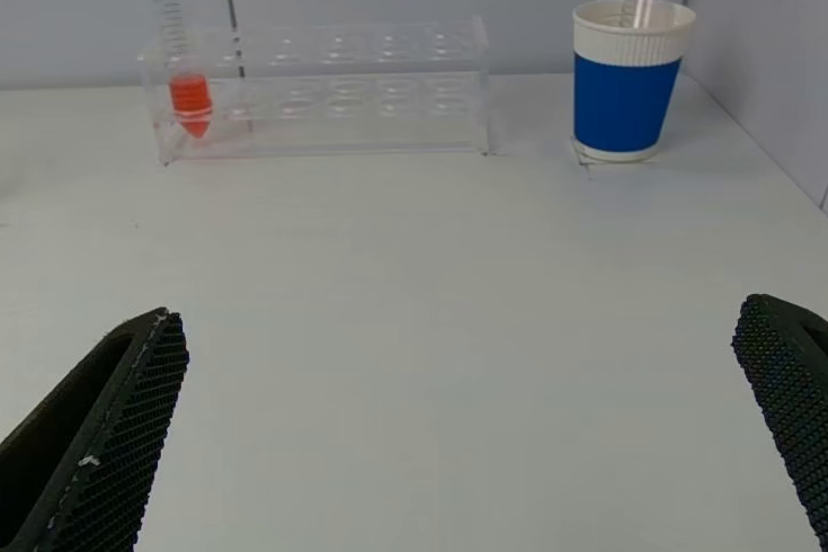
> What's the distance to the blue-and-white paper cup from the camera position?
45.4 centimeters
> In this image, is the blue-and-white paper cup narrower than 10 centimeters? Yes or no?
yes
